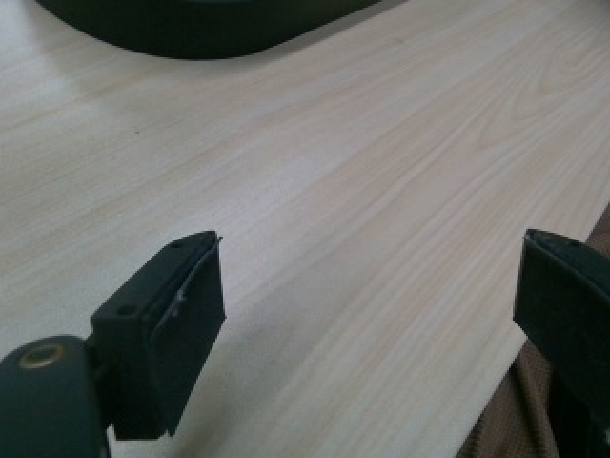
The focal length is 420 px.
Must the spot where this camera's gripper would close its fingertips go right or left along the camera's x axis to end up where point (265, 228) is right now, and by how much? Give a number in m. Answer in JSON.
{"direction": "left", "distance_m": 0.031}

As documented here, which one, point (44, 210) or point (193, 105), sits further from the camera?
point (193, 105)

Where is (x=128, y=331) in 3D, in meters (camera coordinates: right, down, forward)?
(-0.027, 0.016, 0.065)

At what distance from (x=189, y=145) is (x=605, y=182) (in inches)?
8.93

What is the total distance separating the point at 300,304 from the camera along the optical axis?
150mm

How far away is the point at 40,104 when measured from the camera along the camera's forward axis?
0.537 feet

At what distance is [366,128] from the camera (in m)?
0.201

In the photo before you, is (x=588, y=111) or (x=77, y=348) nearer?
(x=77, y=348)

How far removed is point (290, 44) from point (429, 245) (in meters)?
0.126

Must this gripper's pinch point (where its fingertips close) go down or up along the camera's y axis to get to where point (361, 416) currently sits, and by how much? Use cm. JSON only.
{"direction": "down", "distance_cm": 5.5}

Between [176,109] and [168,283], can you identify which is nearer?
[168,283]

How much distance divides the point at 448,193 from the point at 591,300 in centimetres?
12.8

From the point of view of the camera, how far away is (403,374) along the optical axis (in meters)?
0.146

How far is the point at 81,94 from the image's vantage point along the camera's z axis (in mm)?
170

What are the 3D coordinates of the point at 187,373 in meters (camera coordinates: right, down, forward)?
(-0.022, 0.027, 0.079)

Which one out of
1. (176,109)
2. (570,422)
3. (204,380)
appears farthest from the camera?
(570,422)

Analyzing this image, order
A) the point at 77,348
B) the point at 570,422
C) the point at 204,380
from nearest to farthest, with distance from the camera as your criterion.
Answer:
the point at 77,348 → the point at 204,380 → the point at 570,422

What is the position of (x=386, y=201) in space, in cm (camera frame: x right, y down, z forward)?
(3.6, -1.2, 18.2)

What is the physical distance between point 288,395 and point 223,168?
0.296ft

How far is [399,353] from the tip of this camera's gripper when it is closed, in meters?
0.056

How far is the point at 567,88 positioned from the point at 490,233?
0.152m

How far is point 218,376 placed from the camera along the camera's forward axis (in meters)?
0.132

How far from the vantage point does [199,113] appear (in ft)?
0.591

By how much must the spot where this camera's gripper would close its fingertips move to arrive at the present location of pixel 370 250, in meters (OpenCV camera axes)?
(0.010, 0.001, 0.055)

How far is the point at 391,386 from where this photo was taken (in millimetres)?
144

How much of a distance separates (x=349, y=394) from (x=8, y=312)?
4.27 inches

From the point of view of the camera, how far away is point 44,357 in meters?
0.062
